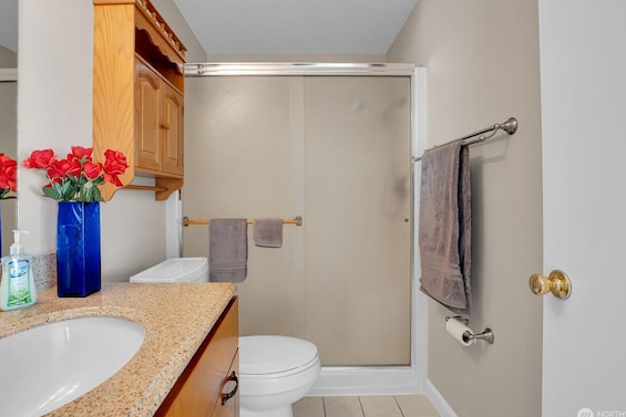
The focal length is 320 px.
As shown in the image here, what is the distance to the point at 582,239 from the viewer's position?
1.99 feet

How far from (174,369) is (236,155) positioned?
1601 millimetres

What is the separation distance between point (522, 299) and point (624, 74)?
85cm

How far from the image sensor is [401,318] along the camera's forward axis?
81.5 inches

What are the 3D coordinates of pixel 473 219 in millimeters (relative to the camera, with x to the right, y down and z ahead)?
(710, 47, 1438)

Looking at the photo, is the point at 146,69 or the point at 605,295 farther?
the point at 146,69

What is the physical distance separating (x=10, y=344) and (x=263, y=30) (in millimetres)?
2371

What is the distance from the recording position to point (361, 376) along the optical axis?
2022 millimetres

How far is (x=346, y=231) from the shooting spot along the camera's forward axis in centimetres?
206

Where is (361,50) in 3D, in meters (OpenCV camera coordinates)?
(0.42, -1.38, 2.75)

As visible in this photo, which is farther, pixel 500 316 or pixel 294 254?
pixel 294 254

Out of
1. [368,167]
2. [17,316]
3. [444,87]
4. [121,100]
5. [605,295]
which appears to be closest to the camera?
[605,295]

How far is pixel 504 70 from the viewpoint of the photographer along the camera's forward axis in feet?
3.94

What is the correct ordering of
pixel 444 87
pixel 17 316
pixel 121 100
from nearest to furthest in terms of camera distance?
1. pixel 17 316
2. pixel 121 100
3. pixel 444 87

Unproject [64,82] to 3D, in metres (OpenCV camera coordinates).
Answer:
(-0.84, -0.43, 1.05)

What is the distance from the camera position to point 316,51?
9.02ft

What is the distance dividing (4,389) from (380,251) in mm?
1778

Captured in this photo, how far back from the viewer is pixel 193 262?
64.8 inches

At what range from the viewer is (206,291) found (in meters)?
0.97

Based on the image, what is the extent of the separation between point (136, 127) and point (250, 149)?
2.82ft

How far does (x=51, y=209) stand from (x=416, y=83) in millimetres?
1912

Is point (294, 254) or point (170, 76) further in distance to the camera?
point (294, 254)

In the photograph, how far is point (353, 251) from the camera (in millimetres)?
2061
